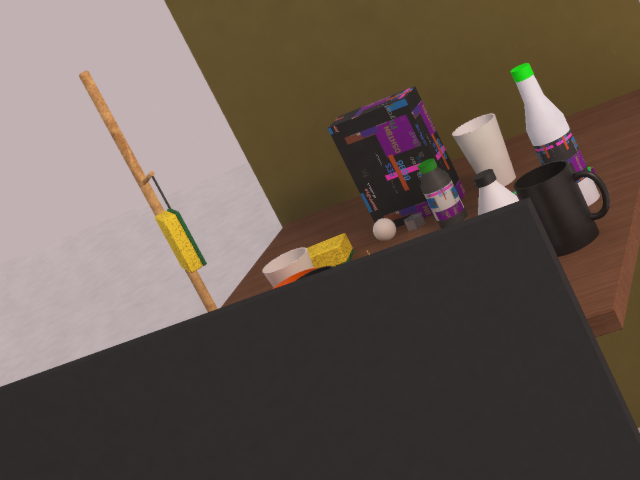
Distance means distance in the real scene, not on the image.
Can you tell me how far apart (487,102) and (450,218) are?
0.406m

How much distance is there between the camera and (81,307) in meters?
6.070

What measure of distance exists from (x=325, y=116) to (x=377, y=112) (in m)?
0.375

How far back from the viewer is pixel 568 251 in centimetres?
194.5

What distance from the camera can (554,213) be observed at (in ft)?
6.326

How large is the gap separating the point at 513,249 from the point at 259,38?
1302 mm

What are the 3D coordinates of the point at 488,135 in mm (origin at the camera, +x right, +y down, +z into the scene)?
(285, -176, 2350)

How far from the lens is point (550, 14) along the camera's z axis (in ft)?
8.306

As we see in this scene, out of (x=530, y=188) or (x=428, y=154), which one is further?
(x=428, y=154)

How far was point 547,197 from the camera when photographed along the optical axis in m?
1.922

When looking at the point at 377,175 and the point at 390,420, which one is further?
the point at 377,175

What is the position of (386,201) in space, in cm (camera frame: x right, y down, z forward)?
(11.7, -6.8, 244.5)

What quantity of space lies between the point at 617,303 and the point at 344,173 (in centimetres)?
111.9

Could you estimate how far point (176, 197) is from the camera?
7.338 m

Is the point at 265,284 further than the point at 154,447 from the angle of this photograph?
Yes

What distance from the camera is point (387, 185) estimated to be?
95.69 inches

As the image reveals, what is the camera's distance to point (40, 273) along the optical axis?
719.0 cm
